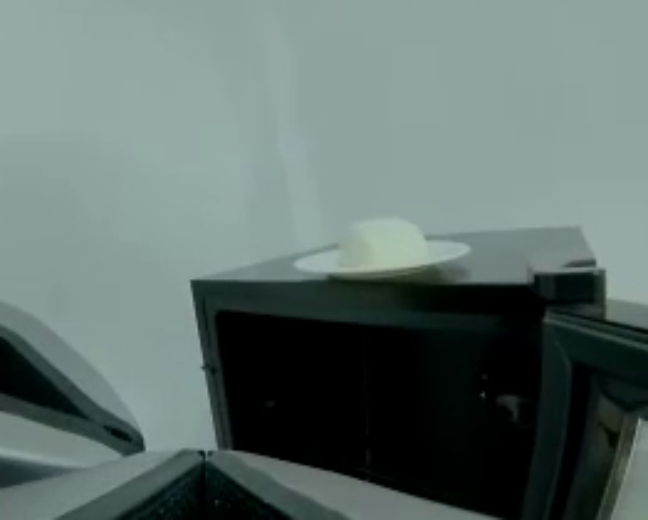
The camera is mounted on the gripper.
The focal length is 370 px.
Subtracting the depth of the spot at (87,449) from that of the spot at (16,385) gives 0.026 meters.
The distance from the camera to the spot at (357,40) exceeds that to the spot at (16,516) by 0.747 meters.
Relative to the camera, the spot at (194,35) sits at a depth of 0.845 meters.
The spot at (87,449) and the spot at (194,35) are 1.025 meters apart.
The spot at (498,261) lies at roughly 0.325 meters from the camera.
